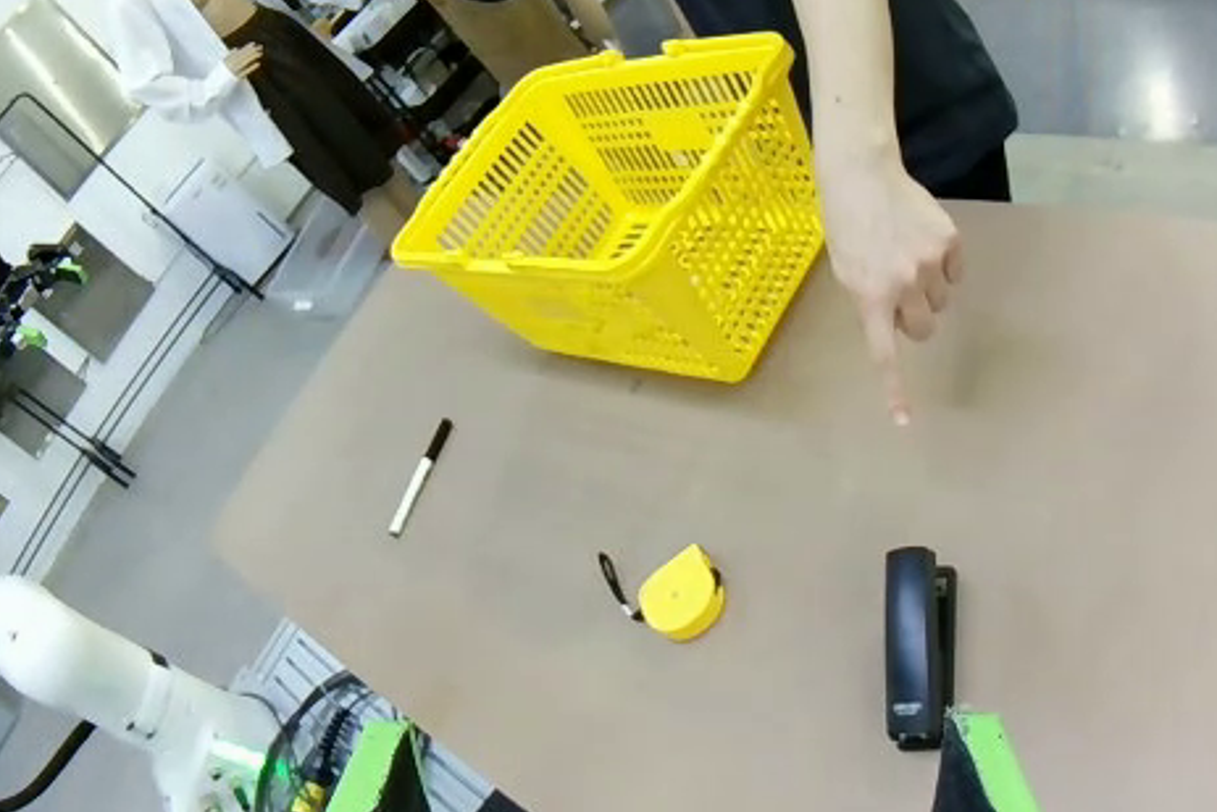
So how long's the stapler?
0.120 m
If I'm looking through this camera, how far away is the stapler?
0.526 m
